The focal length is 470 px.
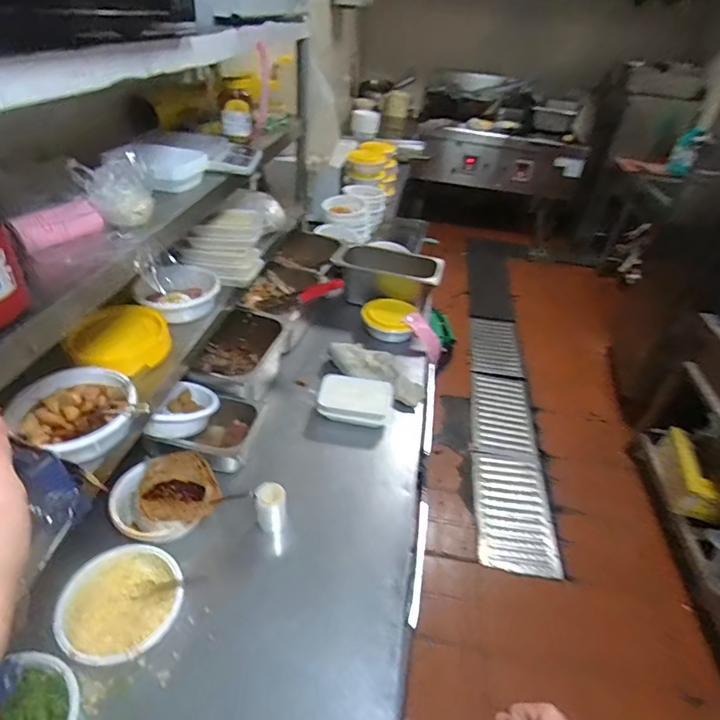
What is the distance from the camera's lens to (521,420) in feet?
8.165

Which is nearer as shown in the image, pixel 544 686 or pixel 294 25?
pixel 294 25

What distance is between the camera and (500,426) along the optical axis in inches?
97.35

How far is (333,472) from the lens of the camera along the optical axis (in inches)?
39.80

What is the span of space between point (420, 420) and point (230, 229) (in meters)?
0.645

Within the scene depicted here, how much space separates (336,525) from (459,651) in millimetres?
991

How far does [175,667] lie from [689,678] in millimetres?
1565

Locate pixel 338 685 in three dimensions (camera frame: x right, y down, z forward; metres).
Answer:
(-0.033, 0.496, 0.718)

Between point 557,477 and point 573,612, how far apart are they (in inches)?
29.11

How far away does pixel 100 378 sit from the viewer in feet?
2.489

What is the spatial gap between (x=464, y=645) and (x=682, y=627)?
28.03 inches

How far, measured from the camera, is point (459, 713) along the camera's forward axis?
58.10 inches

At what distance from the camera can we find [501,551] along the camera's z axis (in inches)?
73.27

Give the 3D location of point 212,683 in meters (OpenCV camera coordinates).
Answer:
(-0.221, 0.485, 0.706)

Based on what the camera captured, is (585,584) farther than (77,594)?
Yes

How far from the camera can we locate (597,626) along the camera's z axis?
5.296 feet

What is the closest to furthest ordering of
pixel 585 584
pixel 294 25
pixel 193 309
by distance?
pixel 193 309
pixel 294 25
pixel 585 584

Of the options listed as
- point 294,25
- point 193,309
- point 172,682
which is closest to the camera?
point 172,682

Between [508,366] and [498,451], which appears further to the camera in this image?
[508,366]

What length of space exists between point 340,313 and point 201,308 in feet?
2.028

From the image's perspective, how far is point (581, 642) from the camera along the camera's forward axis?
1586mm

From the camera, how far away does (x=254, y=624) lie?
30.26 inches

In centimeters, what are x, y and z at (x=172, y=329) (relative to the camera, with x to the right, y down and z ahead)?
(-37.8, -6.1, 95.1)
